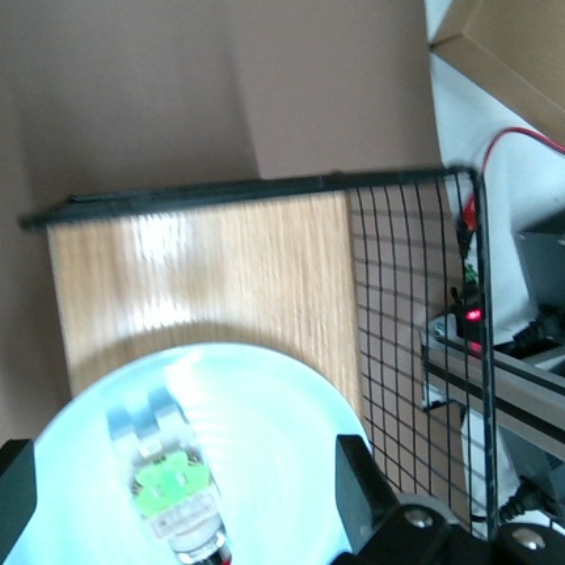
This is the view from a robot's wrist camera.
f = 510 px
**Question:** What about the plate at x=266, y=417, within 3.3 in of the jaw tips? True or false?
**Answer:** false

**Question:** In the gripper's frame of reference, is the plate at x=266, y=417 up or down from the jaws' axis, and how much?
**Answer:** down 1.3 in

